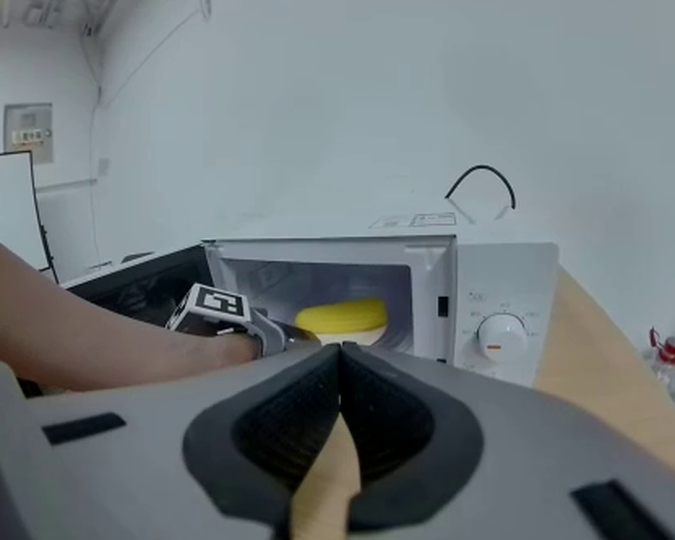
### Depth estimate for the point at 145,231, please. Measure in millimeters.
1423 mm

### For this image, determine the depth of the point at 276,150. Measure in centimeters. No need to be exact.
82 cm

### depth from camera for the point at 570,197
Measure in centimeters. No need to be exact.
51 cm

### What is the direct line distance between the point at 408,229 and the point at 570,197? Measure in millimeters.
673 mm

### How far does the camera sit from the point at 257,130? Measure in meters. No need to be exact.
0.82 m

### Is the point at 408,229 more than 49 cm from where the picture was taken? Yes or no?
No

